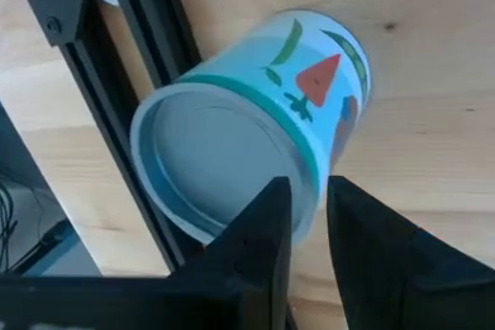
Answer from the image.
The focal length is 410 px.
axial distance tip to the pink-and-teal can (inches): 0.7
lateral correction for the pink-and-teal can: left
required vertical end effector shift to the pink-and-teal can, wrist frame (inches): up by 0.6
